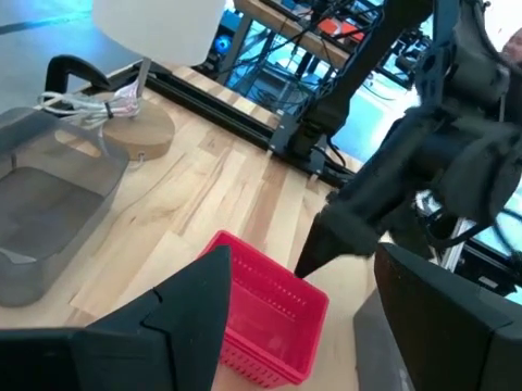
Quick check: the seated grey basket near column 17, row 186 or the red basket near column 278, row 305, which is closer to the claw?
The red basket.
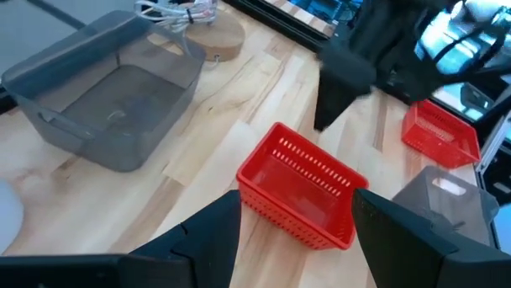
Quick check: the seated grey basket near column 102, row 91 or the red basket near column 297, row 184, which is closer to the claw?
The red basket.
